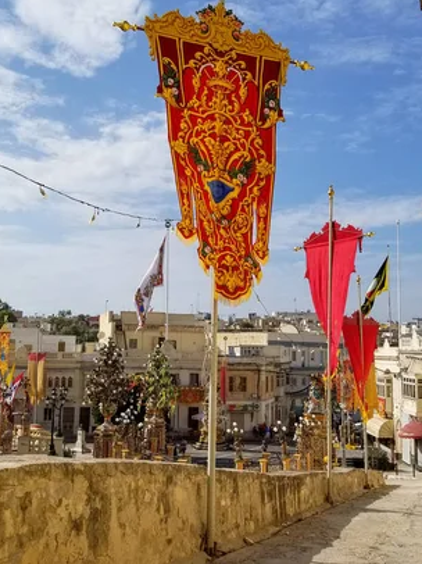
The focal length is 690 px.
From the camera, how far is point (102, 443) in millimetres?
36175

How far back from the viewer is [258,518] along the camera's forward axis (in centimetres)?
1060

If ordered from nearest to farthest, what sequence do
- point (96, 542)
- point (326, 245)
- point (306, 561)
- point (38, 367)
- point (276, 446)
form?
point (96, 542), point (306, 561), point (326, 245), point (38, 367), point (276, 446)

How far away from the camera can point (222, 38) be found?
916cm

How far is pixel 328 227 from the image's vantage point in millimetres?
17283

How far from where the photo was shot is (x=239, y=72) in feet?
30.5

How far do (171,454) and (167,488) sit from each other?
34.5 metres

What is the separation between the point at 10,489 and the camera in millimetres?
4766

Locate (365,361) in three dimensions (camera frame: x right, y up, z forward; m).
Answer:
(5.58, -2.87, 25.16)

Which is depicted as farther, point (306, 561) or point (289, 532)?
point (289, 532)

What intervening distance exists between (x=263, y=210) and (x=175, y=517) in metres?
4.19

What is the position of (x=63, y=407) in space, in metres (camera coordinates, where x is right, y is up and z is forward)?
(-13.77, -11.67, 63.81)

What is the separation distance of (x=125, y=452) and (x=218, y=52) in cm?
2686

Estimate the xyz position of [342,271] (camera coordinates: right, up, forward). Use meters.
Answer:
(3.17, 0.26, 16.75)

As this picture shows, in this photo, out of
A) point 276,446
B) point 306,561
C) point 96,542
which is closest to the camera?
point 96,542

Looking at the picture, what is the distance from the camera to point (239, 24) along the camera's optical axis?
9298mm

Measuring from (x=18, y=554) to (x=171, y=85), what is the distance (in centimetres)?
599

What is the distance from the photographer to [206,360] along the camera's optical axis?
63.4 metres

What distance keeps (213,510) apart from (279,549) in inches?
58.9

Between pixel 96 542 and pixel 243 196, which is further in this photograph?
pixel 243 196

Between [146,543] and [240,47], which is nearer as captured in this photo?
[146,543]

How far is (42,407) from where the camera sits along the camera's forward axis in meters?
65.9

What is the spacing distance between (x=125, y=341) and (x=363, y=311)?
1970 inches
